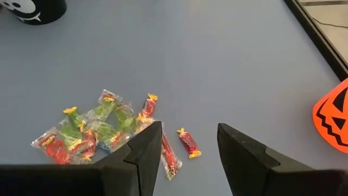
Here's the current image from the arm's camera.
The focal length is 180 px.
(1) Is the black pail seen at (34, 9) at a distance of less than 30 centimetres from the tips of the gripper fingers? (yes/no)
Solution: no
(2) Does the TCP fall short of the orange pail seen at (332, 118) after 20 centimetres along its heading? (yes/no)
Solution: no
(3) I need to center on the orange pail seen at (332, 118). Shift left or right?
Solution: That's right.
